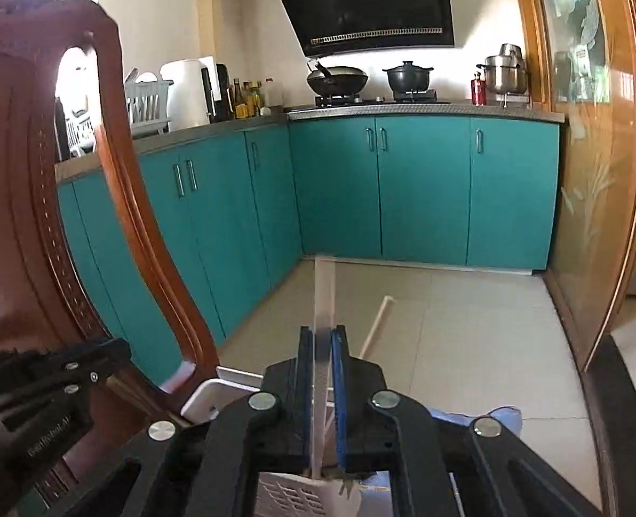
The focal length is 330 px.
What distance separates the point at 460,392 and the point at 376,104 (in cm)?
120.7

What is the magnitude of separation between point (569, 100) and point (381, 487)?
5.037 ft

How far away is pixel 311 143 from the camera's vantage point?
5.034 ft

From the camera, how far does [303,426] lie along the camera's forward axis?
0.077m

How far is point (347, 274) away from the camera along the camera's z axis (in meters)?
1.663

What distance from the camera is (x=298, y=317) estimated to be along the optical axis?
53.41 inches

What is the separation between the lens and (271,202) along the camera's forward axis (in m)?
1.461

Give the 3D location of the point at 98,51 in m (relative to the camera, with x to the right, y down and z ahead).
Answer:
(-0.261, -0.243, 0.264)

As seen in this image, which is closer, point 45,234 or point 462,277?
point 45,234

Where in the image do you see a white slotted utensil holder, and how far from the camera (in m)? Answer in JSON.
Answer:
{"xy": [302, 500], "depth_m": 0.217}

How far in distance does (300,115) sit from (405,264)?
2.995 ft

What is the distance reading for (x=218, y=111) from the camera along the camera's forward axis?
114.7 centimetres

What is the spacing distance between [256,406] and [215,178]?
1.103 metres

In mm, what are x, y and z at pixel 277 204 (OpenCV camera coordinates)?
(-189, -249, 1496)

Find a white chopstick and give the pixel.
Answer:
(324, 292)

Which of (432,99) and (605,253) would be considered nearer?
(605,253)

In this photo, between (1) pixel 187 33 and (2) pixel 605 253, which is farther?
(1) pixel 187 33

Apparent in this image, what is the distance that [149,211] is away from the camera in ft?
1.139

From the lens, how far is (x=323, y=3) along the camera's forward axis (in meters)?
1.418
